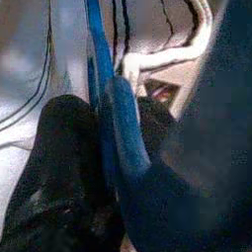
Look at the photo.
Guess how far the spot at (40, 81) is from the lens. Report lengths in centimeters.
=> Roughly 13 cm.
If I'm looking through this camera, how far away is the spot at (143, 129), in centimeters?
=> That's 7 cm.
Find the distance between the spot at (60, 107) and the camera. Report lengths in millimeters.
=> 80 mm.
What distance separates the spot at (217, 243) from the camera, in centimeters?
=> Its depth is about 6 cm.
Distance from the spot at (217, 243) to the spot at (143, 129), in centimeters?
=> 2 cm or so.
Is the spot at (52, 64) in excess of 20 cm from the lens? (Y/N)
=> N
